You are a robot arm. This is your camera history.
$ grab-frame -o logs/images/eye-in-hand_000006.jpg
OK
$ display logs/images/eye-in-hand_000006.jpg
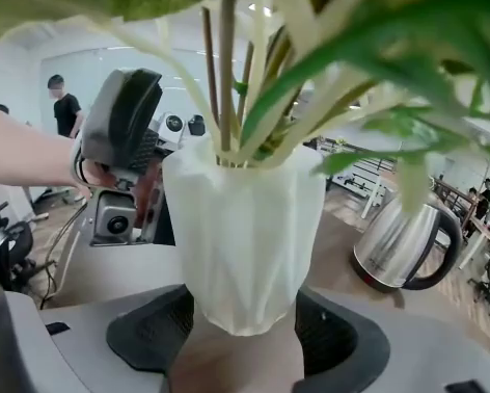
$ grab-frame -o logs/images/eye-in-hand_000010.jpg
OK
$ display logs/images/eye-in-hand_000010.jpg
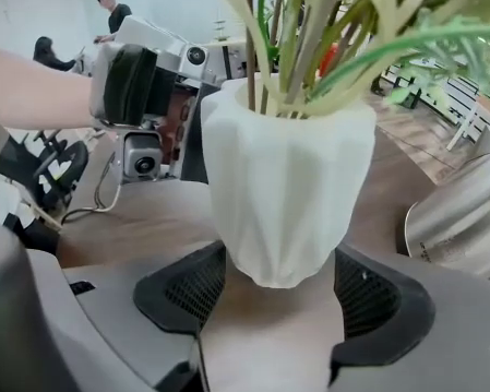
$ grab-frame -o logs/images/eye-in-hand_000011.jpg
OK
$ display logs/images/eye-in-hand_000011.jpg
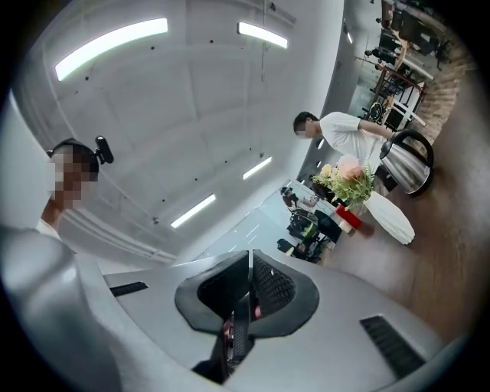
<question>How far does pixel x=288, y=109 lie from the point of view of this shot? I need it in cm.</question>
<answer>About 287 centimeters.</answer>
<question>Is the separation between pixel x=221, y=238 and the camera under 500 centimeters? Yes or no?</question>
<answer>Yes.</answer>
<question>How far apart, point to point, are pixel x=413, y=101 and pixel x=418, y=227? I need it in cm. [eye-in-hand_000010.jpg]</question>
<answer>About 291 centimeters.</answer>
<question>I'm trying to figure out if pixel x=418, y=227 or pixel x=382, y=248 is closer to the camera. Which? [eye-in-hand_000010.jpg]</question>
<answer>Pixel x=418, y=227.</answer>
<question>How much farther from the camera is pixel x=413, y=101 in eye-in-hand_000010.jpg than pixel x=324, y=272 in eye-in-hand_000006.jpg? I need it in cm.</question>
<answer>110 centimeters.</answer>
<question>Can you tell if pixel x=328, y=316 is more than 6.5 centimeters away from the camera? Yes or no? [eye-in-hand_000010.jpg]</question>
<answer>Yes.</answer>
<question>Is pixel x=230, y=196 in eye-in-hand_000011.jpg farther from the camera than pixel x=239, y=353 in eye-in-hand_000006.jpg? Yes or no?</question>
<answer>Yes.</answer>
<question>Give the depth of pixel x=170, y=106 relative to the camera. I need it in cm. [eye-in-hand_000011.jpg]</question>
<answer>About 150 centimeters.</answer>
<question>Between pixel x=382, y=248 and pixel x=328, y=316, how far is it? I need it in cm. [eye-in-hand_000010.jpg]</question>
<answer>About 12 centimeters.</answer>
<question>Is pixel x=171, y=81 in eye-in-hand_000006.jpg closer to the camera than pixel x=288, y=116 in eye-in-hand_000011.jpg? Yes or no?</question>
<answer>Yes.</answer>
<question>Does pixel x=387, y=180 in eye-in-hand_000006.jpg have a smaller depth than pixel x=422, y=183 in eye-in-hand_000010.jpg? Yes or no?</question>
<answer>No.</answer>
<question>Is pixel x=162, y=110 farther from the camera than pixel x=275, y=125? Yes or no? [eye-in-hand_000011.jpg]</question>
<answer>No.</answer>
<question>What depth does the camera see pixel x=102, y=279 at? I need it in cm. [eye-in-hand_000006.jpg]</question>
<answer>About 19 centimeters.</answer>
